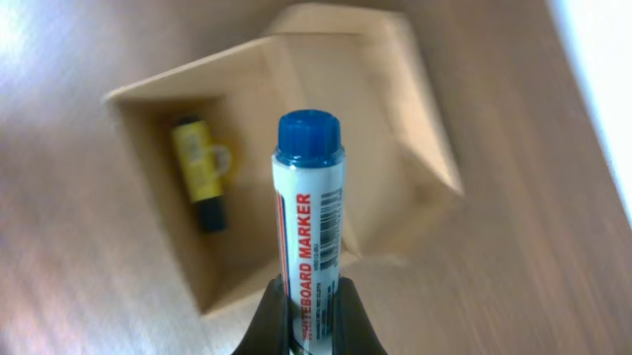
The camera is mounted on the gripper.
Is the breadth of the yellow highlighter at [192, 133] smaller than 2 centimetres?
No
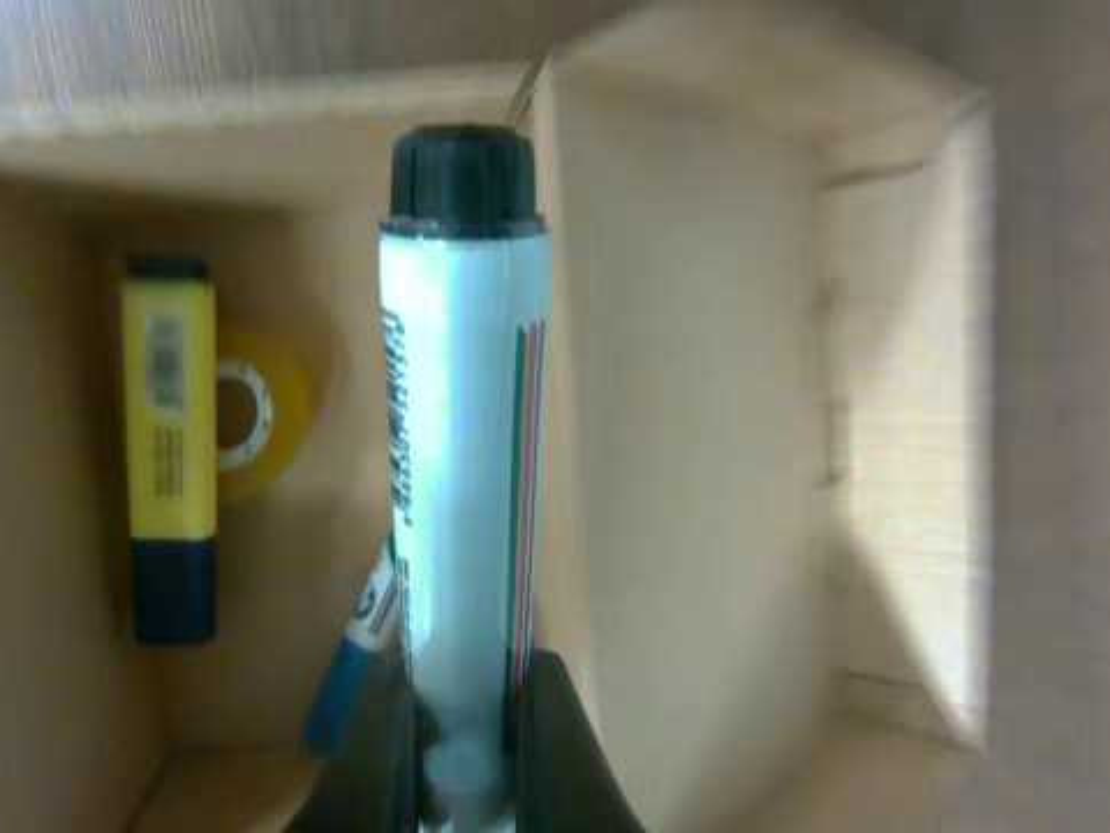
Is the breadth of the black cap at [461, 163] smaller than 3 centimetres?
Yes
